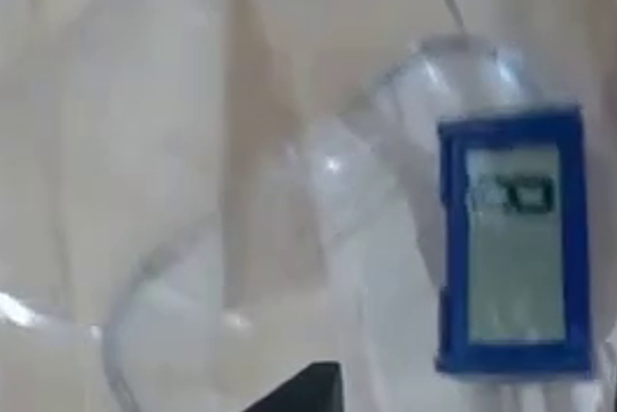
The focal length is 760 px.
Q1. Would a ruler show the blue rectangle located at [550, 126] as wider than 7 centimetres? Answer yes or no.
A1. No.

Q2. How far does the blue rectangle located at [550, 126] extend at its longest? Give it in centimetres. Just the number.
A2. 6.1

